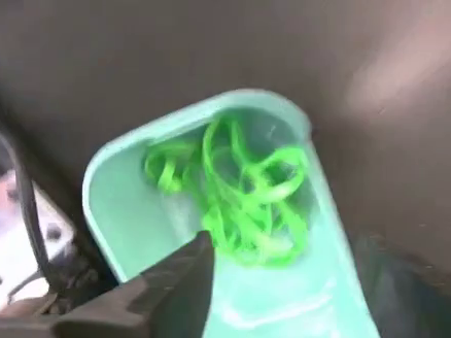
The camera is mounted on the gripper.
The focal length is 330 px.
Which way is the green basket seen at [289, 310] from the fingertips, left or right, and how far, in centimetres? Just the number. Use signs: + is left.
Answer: -1.1
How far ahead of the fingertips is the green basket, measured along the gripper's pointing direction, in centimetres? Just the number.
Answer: 7.8
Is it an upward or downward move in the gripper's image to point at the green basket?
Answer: down
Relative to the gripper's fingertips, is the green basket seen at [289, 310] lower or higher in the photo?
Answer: lower
